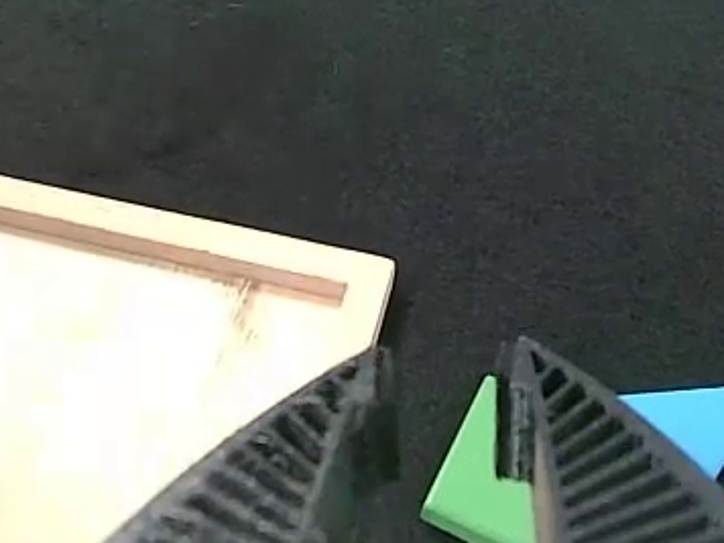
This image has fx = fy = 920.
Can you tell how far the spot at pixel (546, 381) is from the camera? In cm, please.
Maybe 12.3 centimetres.
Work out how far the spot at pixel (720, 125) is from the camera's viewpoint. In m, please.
I'd say 0.281 metres.
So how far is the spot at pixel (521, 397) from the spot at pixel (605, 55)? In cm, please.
That's roughly 20.8 centimetres.
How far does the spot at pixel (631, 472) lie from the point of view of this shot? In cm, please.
Close to 10.5 centimetres.
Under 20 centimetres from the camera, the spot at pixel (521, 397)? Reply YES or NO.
YES
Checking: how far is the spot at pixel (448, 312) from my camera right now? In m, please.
About 0.236 metres from the camera.
